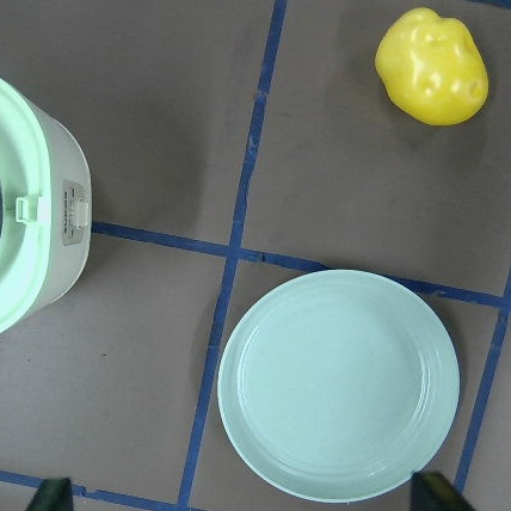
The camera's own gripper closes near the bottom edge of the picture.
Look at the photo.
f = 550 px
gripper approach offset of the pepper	267 millimetres
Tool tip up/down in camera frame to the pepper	Up
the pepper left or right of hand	Right
